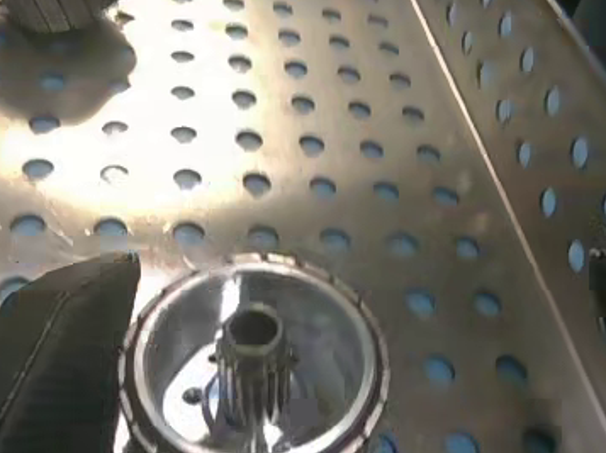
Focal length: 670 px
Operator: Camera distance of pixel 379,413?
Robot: approx. 8.8 cm
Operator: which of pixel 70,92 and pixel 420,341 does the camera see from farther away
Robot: pixel 70,92
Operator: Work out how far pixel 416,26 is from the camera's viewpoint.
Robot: approx. 20.2 cm
